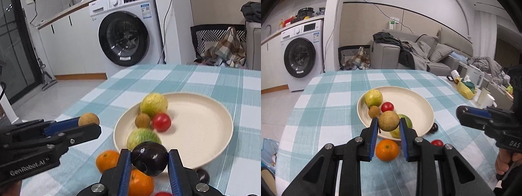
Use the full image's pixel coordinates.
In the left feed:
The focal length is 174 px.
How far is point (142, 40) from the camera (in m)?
1.216
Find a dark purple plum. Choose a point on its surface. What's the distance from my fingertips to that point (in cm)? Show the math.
Where the fingertips would meet: at (150, 161), depth ≈ 12.9 cm
Dark purple plum: at (149, 158), depth ≈ 11.6 cm
Forward = object depth − fingertip depth = 11.6 − 12.9 = -1.3 cm
Right of the fingertips ≈ -0.1 cm
Down from the fingertips ≈ -0.6 cm
Straight-line distance = √(forward² + right² + down²) = √((-1.3)² + (-0.1)² + (-0.6)²) = 1.4 cm
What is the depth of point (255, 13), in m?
0.739
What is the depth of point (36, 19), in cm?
177.3
